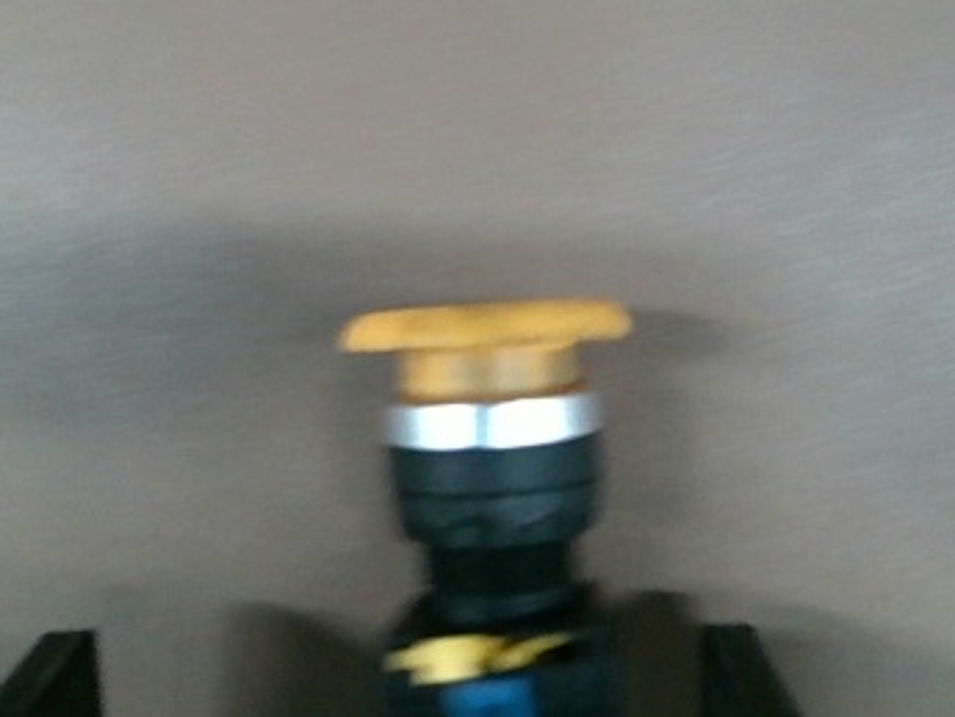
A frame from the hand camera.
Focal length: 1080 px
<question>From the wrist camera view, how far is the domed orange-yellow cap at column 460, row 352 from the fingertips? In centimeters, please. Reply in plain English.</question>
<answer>5.7cm, roughly.</answer>
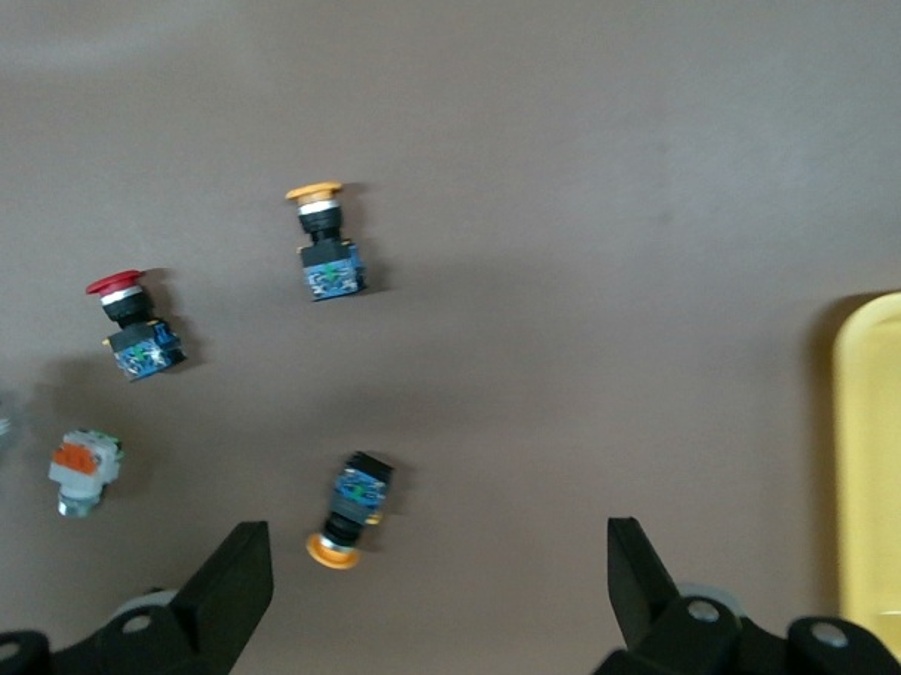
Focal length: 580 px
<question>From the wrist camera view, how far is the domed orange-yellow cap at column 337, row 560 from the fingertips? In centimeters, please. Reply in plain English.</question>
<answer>30.3cm, roughly.</answer>
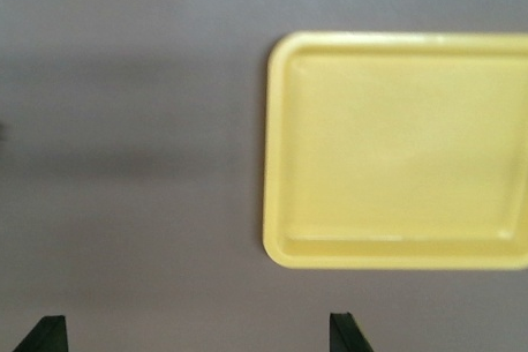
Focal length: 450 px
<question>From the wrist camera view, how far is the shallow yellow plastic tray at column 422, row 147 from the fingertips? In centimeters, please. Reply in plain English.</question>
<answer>41.8cm, roughly.</answer>
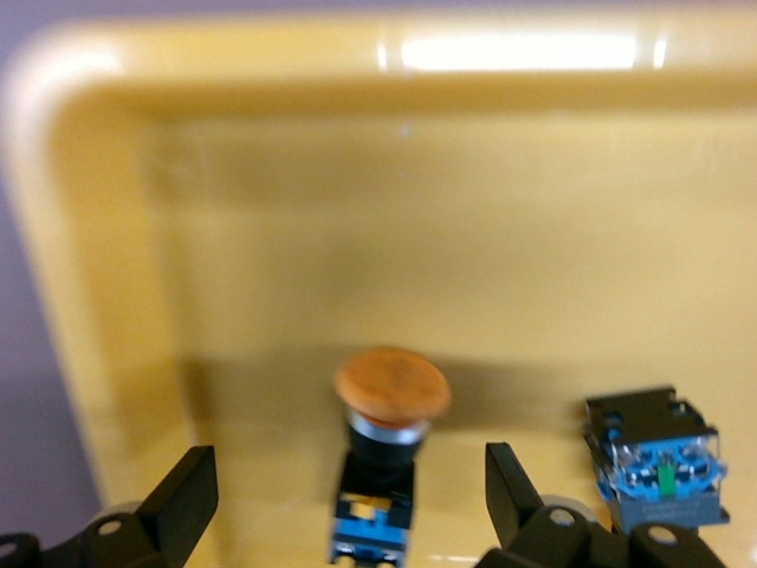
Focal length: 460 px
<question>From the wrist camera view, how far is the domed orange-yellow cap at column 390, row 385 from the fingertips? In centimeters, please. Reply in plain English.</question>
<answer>3.0cm, roughly.</answer>
